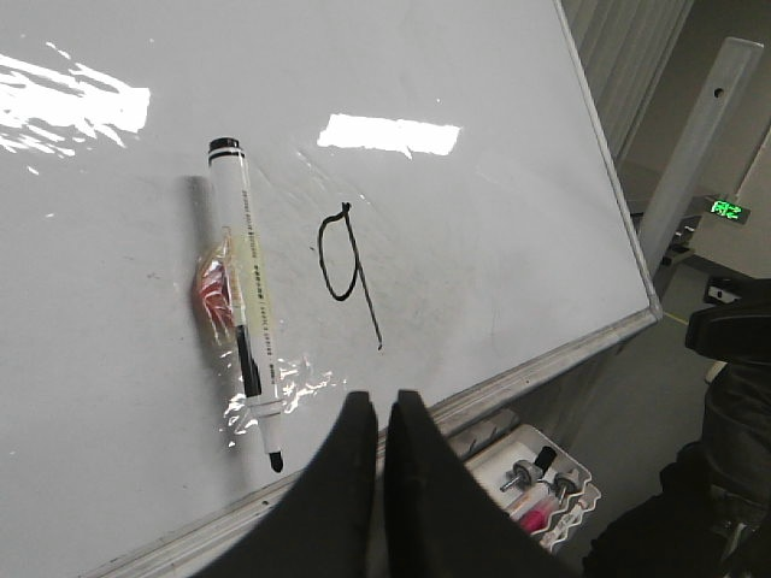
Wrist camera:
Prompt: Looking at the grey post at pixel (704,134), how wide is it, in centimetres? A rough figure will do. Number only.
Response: 4

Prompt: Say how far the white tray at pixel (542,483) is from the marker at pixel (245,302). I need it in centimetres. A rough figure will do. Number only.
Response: 45

